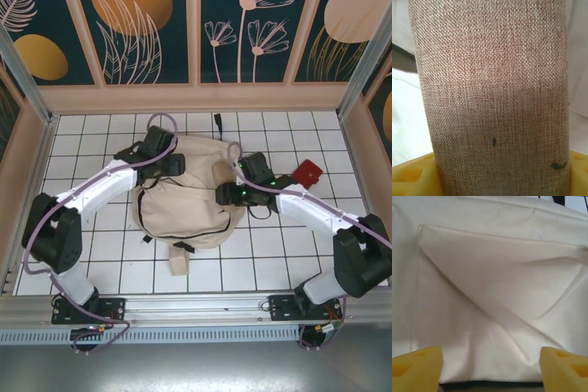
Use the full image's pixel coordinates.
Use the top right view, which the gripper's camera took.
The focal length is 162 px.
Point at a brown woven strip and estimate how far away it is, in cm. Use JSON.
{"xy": [493, 81], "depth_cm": 6.2}
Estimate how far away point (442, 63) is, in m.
0.062
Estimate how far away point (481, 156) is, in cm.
6.6
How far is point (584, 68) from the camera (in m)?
0.143
